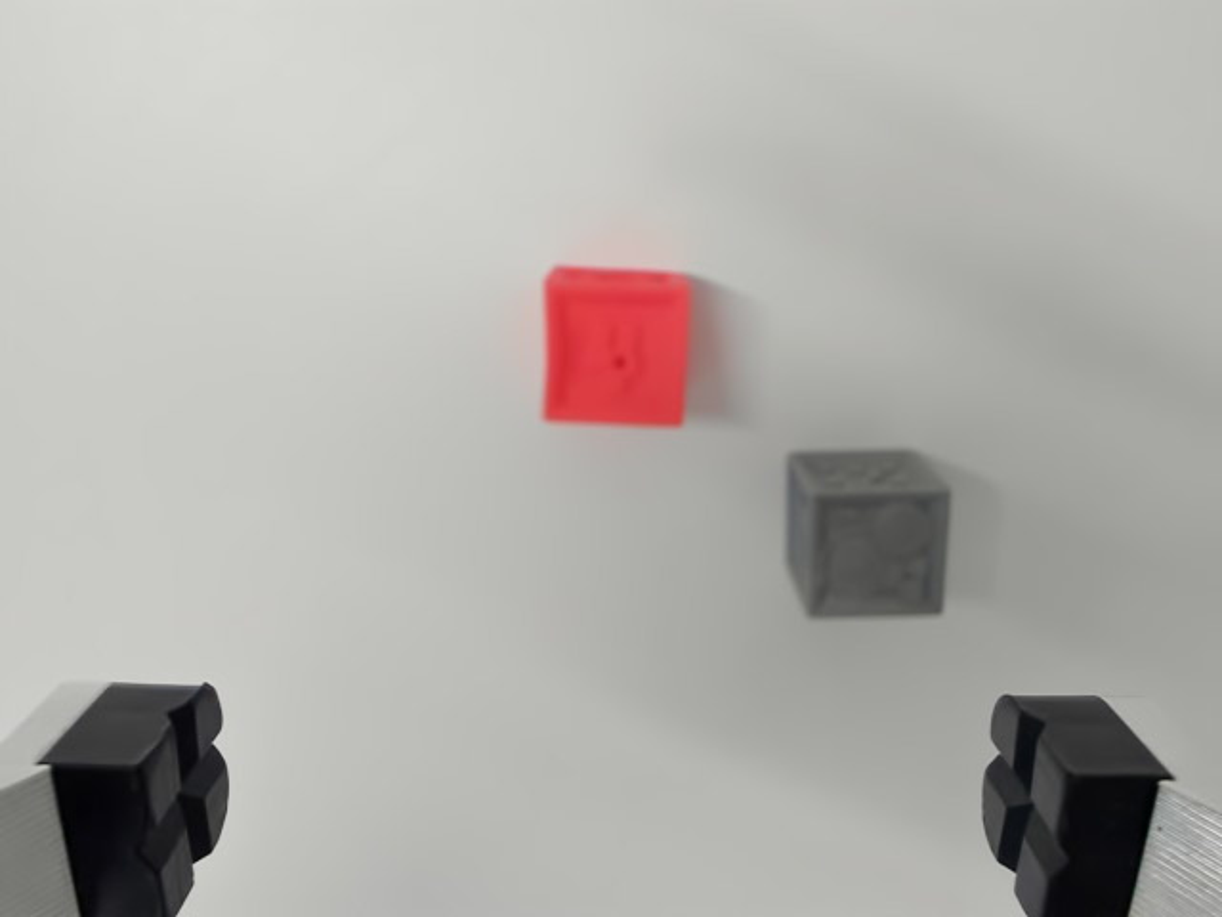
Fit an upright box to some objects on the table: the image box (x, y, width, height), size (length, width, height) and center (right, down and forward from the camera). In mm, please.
gray cube: [787, 451, 162, 164], [57, 54, 54], [102, 28, 400] mm

